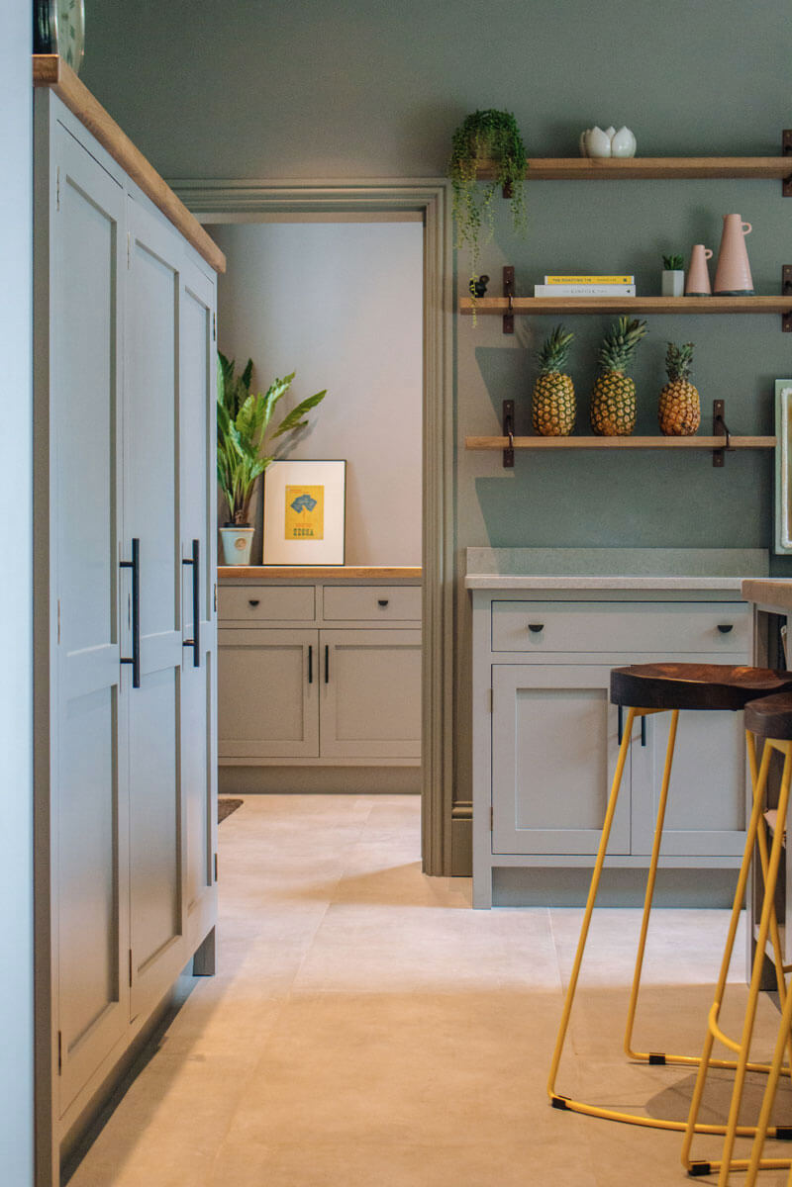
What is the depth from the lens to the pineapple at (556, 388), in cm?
362.5
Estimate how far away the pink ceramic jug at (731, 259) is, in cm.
360.4
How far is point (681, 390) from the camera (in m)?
3.62
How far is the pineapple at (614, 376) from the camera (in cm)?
362.7
